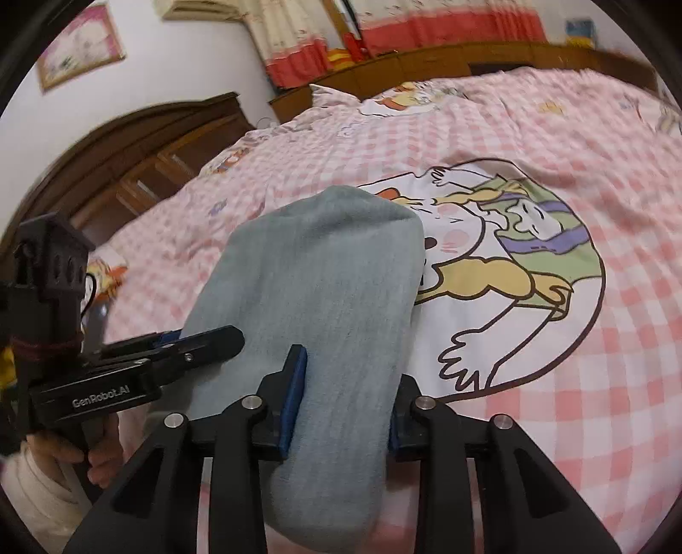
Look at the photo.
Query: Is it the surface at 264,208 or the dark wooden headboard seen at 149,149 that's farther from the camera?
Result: dark wooden headboard seen at 149,149
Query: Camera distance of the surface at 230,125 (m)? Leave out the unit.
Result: 1.340
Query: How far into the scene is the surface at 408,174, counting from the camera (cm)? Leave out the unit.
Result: 30.5
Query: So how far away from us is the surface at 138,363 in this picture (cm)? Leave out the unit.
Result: 9.0
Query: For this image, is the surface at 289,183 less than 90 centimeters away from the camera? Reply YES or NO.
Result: YES
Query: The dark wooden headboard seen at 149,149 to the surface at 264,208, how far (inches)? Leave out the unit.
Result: 43.3
